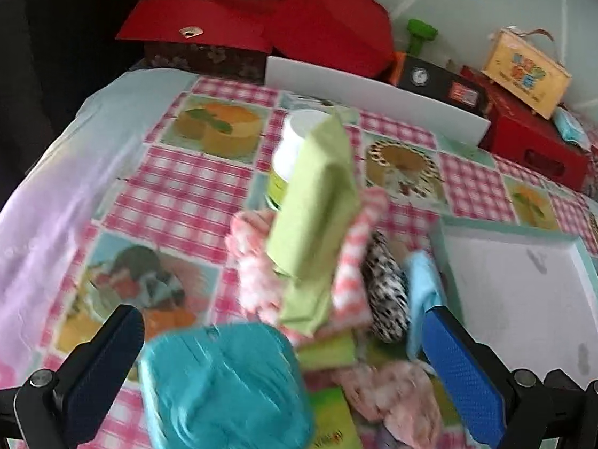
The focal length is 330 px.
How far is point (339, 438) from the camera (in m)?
0.18
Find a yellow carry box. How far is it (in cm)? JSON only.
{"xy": [514, 65], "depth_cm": 54.1}
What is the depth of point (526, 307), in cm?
27.7
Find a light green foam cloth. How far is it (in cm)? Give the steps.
Location: (319, 210)
Edge pixels: (285, 325), (342, 124)
Span in the image = sqrt((342 - 285)^2 + (325 - 124)^2) = 209 px
Real span ≈ 16.2 cm
Distance from the camera = focal length * real span / span in the image = 330 * 16.2 / 209 = 25.6 cm
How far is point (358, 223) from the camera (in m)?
0.25
